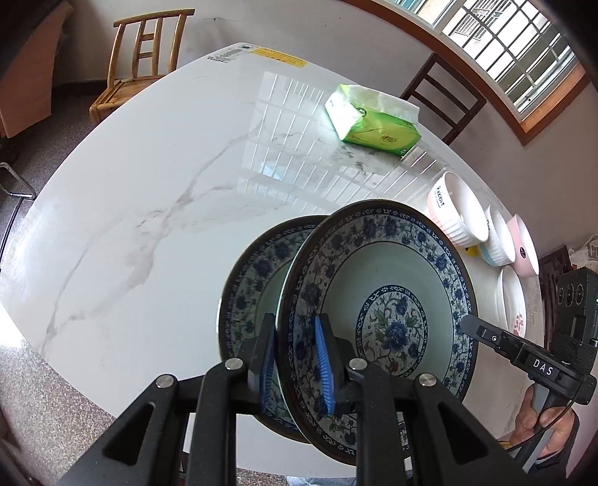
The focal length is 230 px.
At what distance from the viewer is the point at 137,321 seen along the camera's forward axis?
5.67 inches

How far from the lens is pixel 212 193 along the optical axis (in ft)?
0.67

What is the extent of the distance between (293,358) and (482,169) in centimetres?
151.1

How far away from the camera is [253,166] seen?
230mm

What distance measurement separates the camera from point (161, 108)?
0.734 ft

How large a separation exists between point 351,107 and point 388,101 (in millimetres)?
68

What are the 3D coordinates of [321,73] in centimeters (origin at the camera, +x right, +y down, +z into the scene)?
(6.1, -41.8, 39.3)

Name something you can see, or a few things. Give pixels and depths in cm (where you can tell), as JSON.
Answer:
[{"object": "white rose plate", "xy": [512, 303]}, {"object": "white marble table", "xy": [156, 194], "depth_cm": 18.5}, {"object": "green tissue pack", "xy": [373, 120], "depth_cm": 26.5}]

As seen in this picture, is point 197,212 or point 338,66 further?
point 338,66

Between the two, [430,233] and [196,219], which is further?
[196,219]

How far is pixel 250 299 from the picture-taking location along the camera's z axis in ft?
0.53

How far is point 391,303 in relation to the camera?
0.15 meters

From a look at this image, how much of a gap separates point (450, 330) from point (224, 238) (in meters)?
0.21

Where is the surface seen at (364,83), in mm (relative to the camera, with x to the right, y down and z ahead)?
(319, -806, 792)

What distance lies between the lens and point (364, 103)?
0.845ft

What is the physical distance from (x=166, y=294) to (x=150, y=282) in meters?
0.02

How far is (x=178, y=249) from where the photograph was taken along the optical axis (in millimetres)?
175

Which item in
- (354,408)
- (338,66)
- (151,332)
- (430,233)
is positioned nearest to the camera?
(354,408)
